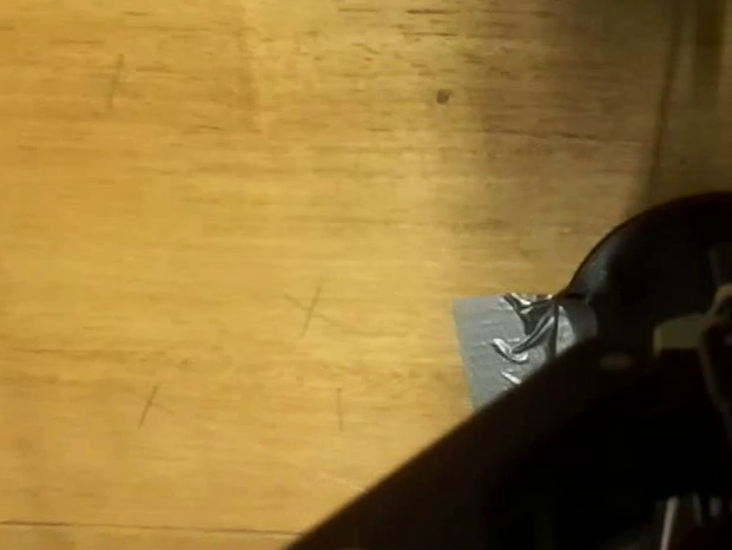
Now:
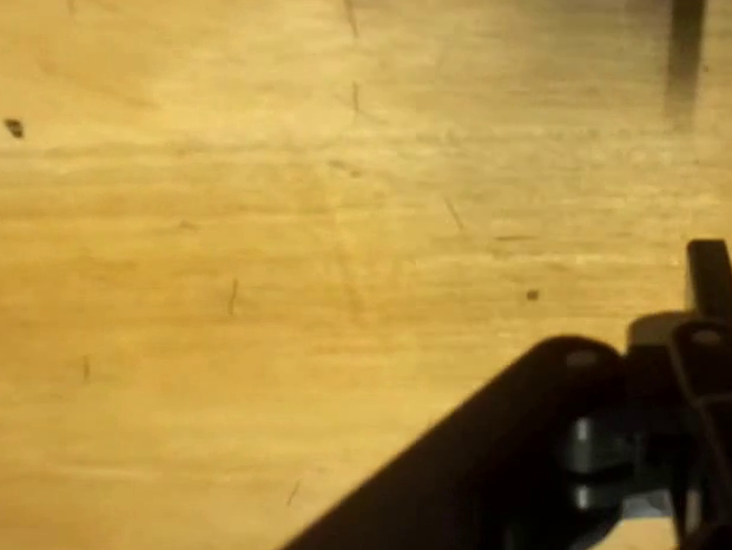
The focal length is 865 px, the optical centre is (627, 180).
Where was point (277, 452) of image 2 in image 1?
[140, 335]
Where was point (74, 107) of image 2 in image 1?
out of view
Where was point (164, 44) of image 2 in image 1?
out of view
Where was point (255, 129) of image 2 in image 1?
out of view
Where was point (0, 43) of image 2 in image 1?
out of view
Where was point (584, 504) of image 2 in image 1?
on the gripper
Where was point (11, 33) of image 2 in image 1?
out of view
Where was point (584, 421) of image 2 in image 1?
on the gripper
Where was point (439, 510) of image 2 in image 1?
on the gripper
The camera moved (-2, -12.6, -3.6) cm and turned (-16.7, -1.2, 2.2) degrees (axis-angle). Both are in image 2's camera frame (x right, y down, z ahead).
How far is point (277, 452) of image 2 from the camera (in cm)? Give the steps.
Same point in image 1: (140, 335)
Lens distortion: small
Corrected for the turn = (140, 335) rotated by (16.7, 1.2, -2.2) degrees = (171, 98)
Parallax in y = 98 − 452 = -354 px
Pixels from centre = 98 − 180 = -82 px
Depth = (focal length × move down − pixels from centre × move ahead) / parallax = (865 × (-12.6) − (-82) × (-3.6)) / (-354) = (-10899 − 295.2) / (-354) = -11194.2 / (-354) = 31.6 cm
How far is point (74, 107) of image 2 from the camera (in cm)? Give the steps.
Same point in image 1: out of view, so can't triangulate
Depth by eye ≈ 21.7 cm
